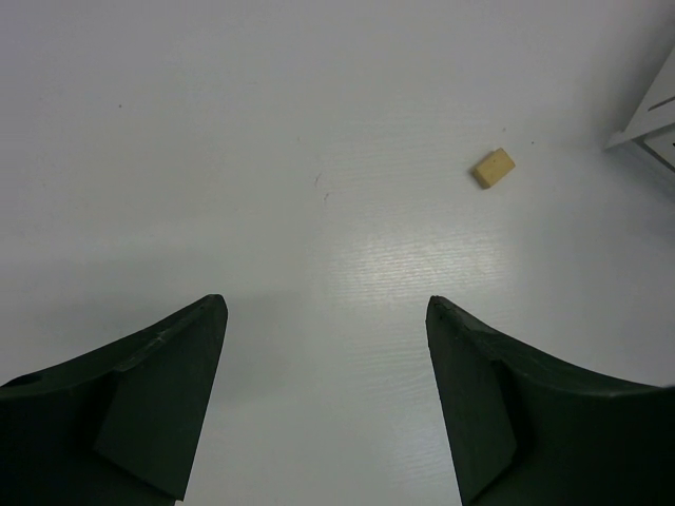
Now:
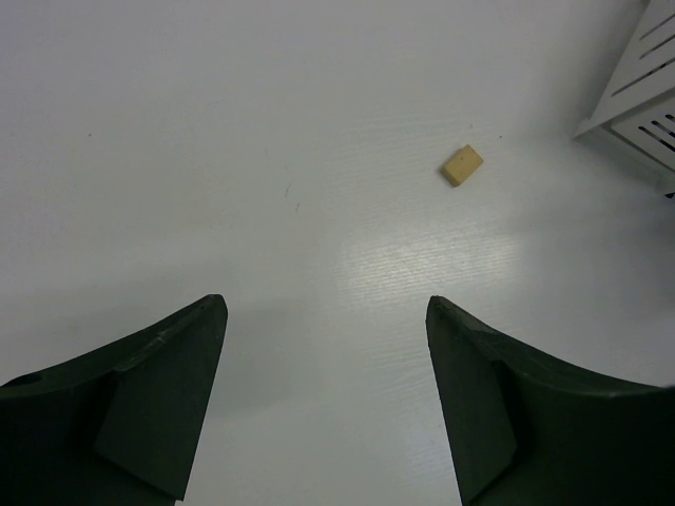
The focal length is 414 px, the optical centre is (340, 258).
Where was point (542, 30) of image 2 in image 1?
[581, 39]
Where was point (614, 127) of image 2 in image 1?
[647, 141]
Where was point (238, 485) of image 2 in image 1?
[247, 473]
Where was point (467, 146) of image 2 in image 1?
[500, 149]
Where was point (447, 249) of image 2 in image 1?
[472, 250]
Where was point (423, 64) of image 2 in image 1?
[461, 64]
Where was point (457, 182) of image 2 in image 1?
[487, 185]
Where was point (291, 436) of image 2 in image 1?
[304, 428]
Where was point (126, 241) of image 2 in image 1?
[150, 218]
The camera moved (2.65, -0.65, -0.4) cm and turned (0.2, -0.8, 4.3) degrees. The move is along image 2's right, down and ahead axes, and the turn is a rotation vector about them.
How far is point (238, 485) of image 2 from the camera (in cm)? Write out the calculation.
Same point in image 1: (247, 473)
Lens distortion: small
With the camera's turn undone = (247, 473) rotated by (-0.2, 0.8, -4.3) degrees = (269, 480)
Parallax in x = 269 - 238 = 31 px
Pixels from centre = 269 - 340 = -71 px
Depth = (focal length * move right - pixels from centre * move ahead) / parallax = (414 * 2.65 - (-71) * (-0.4)) / 31 = (1097.1 - 28.4) / 31 = 1068.7 / 31 = 34.5 cm
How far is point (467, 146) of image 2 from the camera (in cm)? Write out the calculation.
Same point in image 1: (500, 149)
Lens distortion: small
With the camera's turn undone = (500, 149) rotated by (-0.2, 0.8, -4.3) degrees = (498, 138)
Parallax in x = 498 - 467 = 31 px
Pixels from centre = 498 - 340 = 158 px
Depth = (focal length * move right - pixels from centre * move ahead) / parallax = (414 * 2.65 - 158 * (-0.4)) / 31 = (1097.1 - (-63.2)) / 31 = 1160.3 / 31 = 37.4 cm
